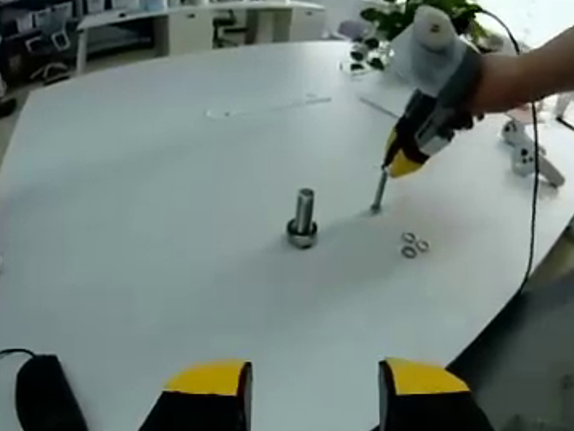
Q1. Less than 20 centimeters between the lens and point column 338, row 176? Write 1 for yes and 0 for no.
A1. 0

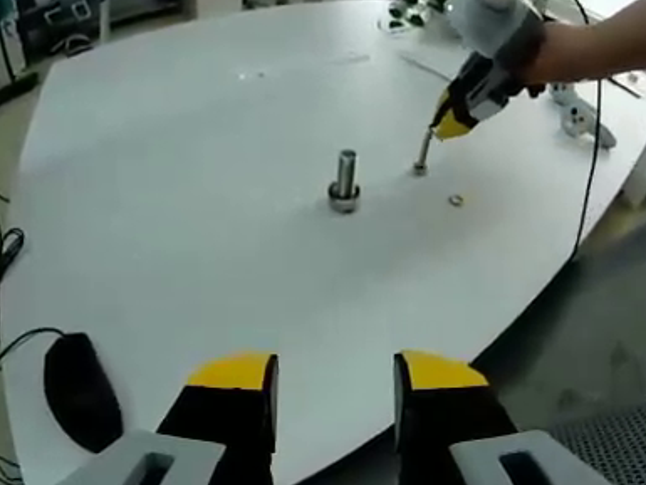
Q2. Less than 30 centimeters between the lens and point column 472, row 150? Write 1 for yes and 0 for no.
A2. 0

